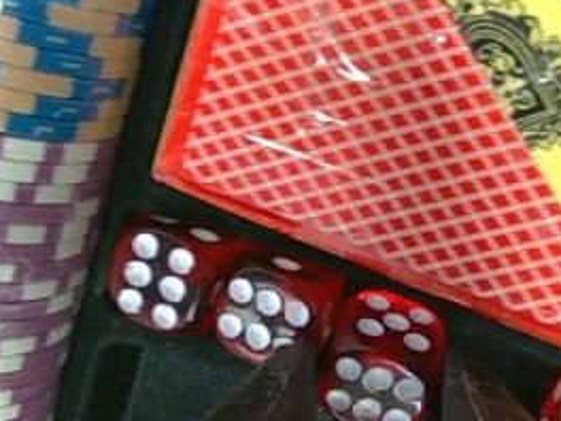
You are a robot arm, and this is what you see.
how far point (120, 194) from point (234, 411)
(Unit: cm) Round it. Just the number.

5

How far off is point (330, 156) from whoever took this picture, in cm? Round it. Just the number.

14

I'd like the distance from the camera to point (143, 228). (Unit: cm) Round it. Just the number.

15

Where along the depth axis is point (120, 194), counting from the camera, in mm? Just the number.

155

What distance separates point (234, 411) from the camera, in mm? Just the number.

114

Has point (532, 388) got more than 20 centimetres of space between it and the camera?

no

